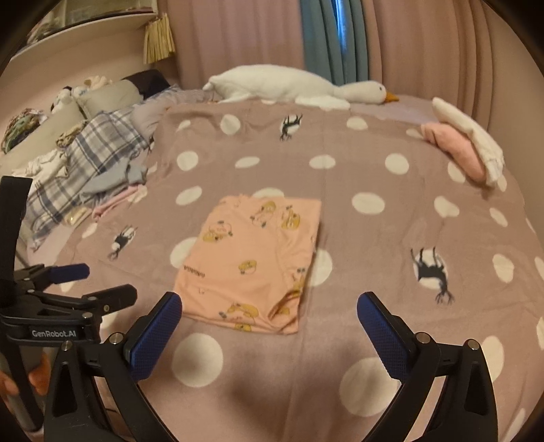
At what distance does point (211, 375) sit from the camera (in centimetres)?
19.0

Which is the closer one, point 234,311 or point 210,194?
point 234,311

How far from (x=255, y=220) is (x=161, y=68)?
69.92 inches

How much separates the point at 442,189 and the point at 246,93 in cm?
70.1

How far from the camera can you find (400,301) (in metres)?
0.227

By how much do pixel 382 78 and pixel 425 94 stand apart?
290 millimetres

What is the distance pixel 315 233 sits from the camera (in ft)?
0.895

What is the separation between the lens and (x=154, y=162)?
66.1 centimetres

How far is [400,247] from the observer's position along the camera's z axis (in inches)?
11.36

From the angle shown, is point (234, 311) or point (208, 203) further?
point (208, 203)

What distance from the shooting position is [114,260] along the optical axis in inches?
13.48

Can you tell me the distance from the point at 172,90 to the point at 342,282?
1.442m

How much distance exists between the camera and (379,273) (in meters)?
0.263

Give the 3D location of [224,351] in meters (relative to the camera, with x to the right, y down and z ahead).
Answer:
(-0.054, 0.136, 0.212)

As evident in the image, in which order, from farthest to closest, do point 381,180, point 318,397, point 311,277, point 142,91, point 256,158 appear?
1. point 142,91
2. point 256,158
3. point 381,180
4. point 311,277
5. point 318,397

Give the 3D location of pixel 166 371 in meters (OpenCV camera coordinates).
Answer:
(-0.129, 0.168, 0.193)

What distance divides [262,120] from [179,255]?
49.4 cm

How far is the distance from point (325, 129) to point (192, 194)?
40.2 cm

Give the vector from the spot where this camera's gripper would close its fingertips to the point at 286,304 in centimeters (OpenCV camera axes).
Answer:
(1.6, 4.3, 9.7)

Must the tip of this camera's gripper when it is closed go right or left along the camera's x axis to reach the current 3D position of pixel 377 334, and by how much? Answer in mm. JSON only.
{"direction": "right", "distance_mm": 51}

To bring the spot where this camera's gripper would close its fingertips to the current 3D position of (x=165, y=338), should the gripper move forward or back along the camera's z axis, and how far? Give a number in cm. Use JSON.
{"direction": "back", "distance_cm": 4.5}

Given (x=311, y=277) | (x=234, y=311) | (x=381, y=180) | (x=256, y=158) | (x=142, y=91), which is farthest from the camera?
(x=142, y=91)

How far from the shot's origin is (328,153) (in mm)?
517

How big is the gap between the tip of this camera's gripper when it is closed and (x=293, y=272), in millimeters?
114

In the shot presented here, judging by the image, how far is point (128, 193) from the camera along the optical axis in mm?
507

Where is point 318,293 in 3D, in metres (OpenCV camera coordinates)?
(0.059, 0.076, 0.255)
